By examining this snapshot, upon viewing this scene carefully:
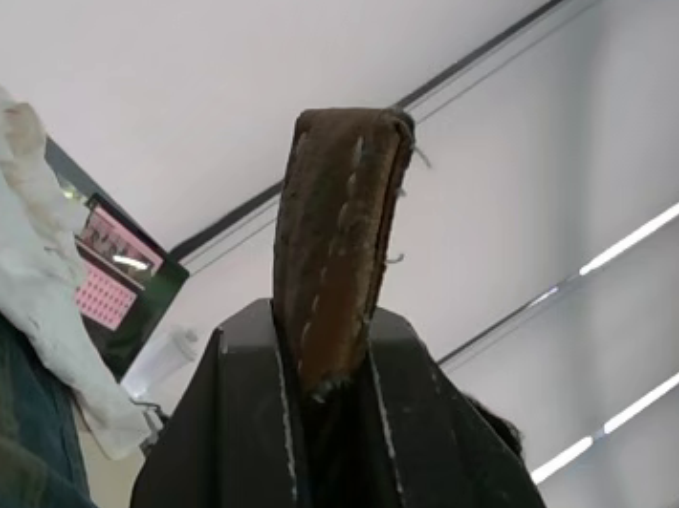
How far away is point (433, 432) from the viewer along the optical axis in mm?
65

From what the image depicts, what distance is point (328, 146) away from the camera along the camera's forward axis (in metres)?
0.08

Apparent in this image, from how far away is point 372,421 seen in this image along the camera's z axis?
0.07 metres

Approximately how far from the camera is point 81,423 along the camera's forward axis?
0.56m

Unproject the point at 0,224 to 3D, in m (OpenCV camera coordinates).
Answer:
(-0.243, -0.022, 0.516)

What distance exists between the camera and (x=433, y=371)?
73mm

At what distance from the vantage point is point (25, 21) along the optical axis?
92.5cm

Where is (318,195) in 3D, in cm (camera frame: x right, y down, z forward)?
(-0.2, -0.6, 7.7)

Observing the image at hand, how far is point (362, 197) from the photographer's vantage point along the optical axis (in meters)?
0.07

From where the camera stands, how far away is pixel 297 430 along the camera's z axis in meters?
0.07

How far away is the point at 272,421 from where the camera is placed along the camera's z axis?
0.07m
